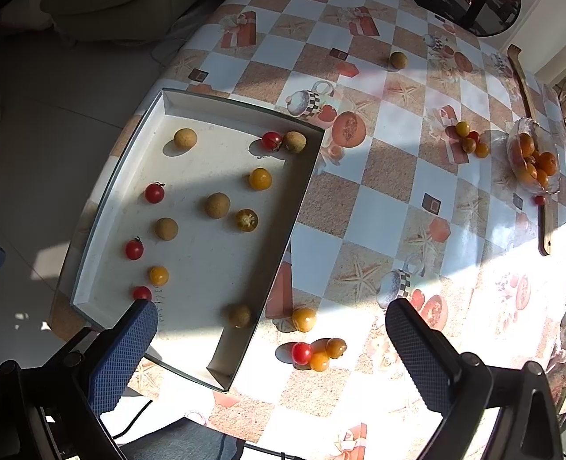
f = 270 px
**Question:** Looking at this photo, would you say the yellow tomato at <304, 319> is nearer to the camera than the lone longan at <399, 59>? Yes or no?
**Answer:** yes

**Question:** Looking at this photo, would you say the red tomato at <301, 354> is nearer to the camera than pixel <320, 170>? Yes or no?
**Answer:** yes

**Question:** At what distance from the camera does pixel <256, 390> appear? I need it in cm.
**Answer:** The depth is 26.1 cm.

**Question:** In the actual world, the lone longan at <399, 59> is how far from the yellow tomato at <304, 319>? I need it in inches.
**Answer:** Roughly 14.5 in.

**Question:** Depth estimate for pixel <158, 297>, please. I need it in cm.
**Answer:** 27.3 cm or so.

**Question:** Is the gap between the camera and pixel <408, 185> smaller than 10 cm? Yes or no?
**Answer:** no

